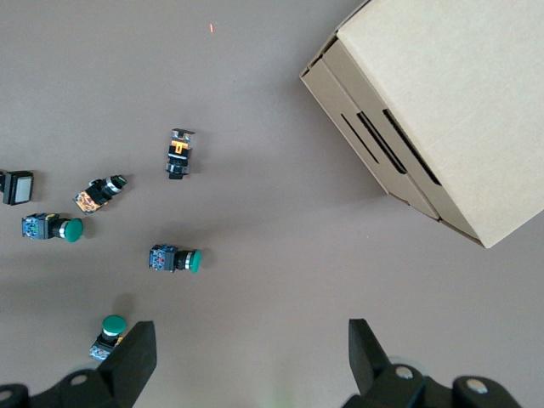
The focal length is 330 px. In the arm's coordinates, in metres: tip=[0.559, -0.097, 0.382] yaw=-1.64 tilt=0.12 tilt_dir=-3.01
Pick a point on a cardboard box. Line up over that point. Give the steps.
Cardboard box: at (429, 85)
Spot straight below the gripper: (259, 187)
Error right in the picture ≈ 0.147 m
Error up in the picture ≈ 0.127 m
Picture right, in the arm's axes = (cos(yaw), sin(yaw)) = (cos(-1.64), sin(-1.64)) = (-0.069, -0.998)
Picture up, in the arm's axes = (-sin(yaw), cos(yaw)) = (0.998, -0.069)
Move = error right * picture right + error up * picture up = 0.147 * (-0.069, -0.998) + 0.127 * (0.998, -0.069) = (0.117, -0.155) m
Target = tip + move = (0.559, -0.097) + (0.117, -0.155) = (0.676, -0.252) m
Distance to move = sqrt(0.117^2 + (-0.155)^2) = 0.194 m
Lined up before moving (within 0.02 m)? 0.194 >= 0.02, so no
